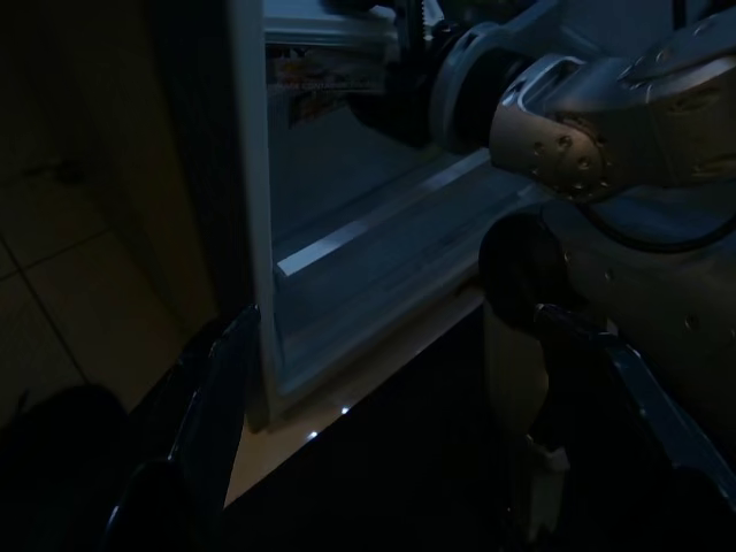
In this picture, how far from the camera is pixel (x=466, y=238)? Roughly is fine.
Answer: 59 cm
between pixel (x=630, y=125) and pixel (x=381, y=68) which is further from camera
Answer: pixel (x=381, y=68)
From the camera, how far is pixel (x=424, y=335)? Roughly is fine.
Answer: 63 cm
